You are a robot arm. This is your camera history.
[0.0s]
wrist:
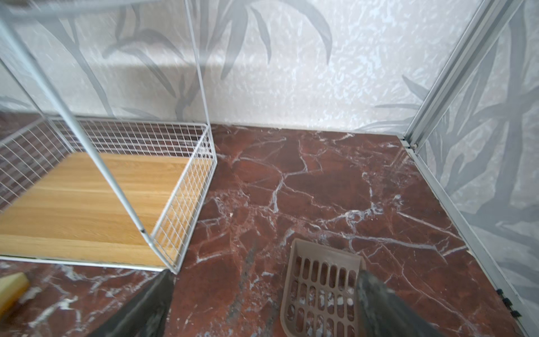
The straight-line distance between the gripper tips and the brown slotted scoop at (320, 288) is 0.17 m.
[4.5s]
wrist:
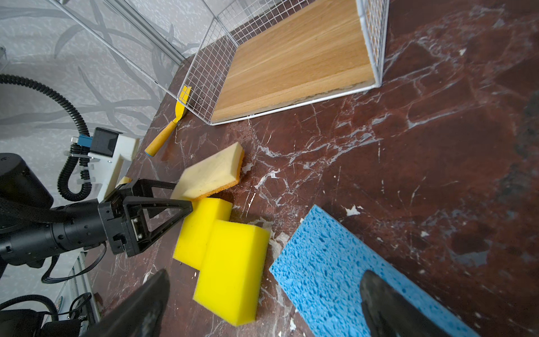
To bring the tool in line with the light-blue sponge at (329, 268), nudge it right.
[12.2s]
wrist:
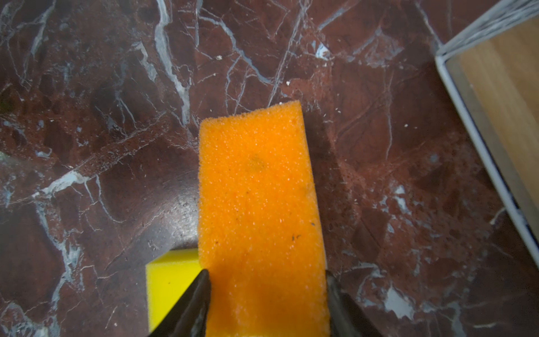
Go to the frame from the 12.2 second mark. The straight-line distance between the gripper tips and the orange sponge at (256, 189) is 0.04 m.
